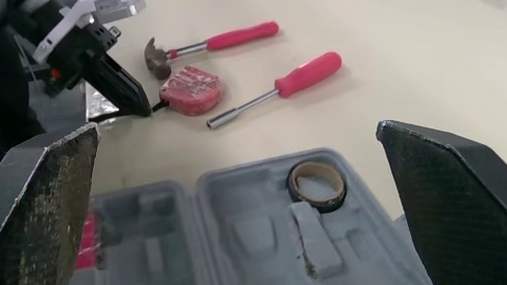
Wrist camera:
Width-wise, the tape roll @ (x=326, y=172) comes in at 4.3 centimetres.
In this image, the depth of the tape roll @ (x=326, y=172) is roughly 31.0 centimetres.
